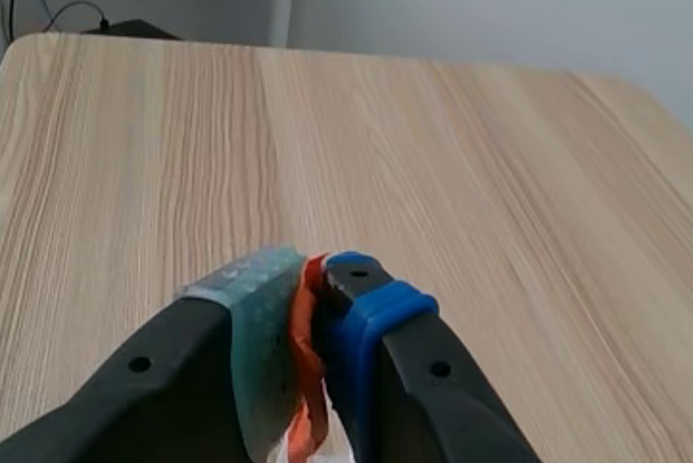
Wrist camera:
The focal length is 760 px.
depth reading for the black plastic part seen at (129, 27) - 1.304 m.
